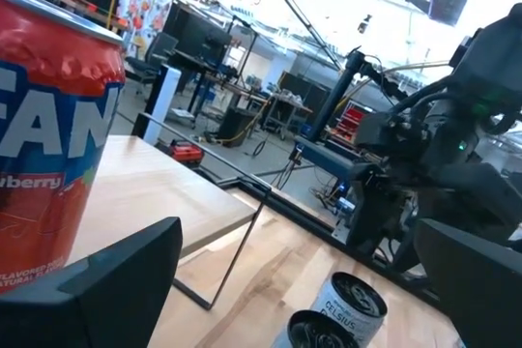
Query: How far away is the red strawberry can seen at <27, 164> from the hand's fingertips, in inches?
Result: 4.1
